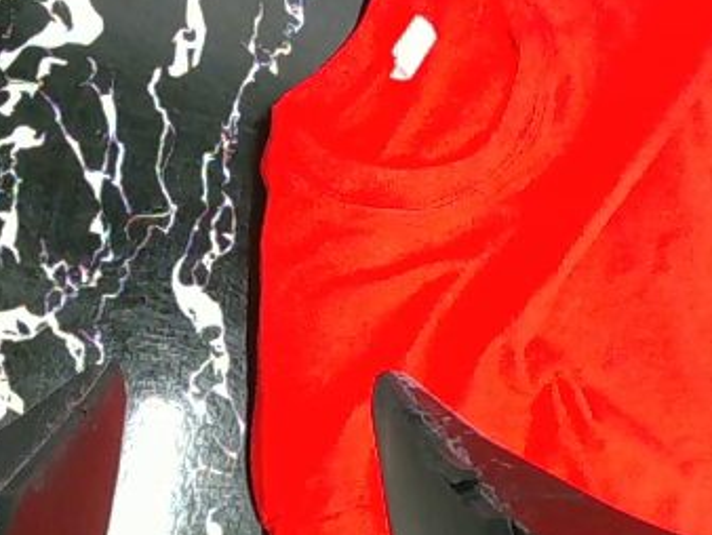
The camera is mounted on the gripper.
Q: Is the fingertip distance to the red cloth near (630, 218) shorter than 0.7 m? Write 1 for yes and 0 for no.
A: 1
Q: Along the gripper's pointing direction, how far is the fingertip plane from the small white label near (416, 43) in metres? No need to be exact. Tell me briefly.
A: The small white label near (416, 43): 0.27 m.
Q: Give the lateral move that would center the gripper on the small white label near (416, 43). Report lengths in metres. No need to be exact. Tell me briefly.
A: For the small white label near (416, 43): 0.08 m right.
